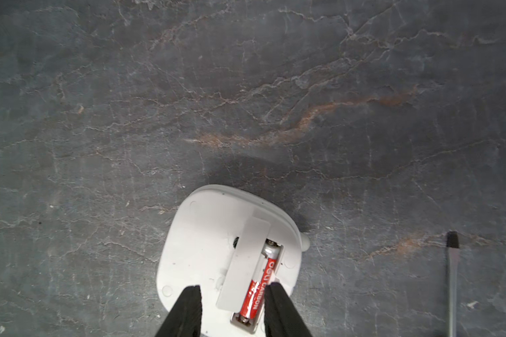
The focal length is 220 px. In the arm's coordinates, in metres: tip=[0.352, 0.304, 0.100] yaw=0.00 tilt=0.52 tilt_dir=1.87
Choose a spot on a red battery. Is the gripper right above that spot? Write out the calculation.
Red battery: at (262, 275)
Going straight down, the gripper lands at: (245, 265)
Error right in the picture ≈ 0.011 m
Error up in the picture ≈ -0.007 m
Picture right, in the arm's axes = (cos(yaw), sin(yaw)) = (cos(0.00), sin(0.00)) = (1.000, 0.000)
Picture up, in the arm's axes = (-sin(yaw), cos(yaw)) = (0.000, 1.000)
Move = error right * picture right + error up * picture up = 0.011 * (1.000, 0.000) + (-0.007) * (0.000, 1.000) = (0.011, -0.007) m
Goal = tip + move = (0.352, 0.304) + (0.011, -0.007) = (0.363, 0.297) m
Distance to move = sqrt(0.011^2 + (-0.007)^2) = 0.013 m
Lined up (within 0.02 m)? 0.013 < 0.02, so yes
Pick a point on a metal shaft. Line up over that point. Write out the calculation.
Metal shaft: at (453, 250)
Going straight down, the gripper lands at: (245, 265)
Error right in the picture ≈ 0.141 m
Error up in the picture ≈ 0.005 m
Picture right, in the arm's axes = (cos(yaw), sin(yaw)) = (cos(0.00), sin(0.00)) = (1.000, 0.000)
Picture up, in the arm's axes = (-sin(yaw), cos(yaw)) = (0.000, 1.000)
Move = error right * picture right + error up * picture up = 0.141 * (1.000, 0.000) + 0.005 * (0.000, 1.000) = (0.141, 0.005) m
Goal = tip + move = (0.352, 0.304) + (0.141, 0.005) = (0.493, 0.309) m
Distance to move = sqrt(0.141^2 + 0.005^2) = 0.141 m
Lined up before the move (within 0.02 m)? 0.141 >= 0.02, so no
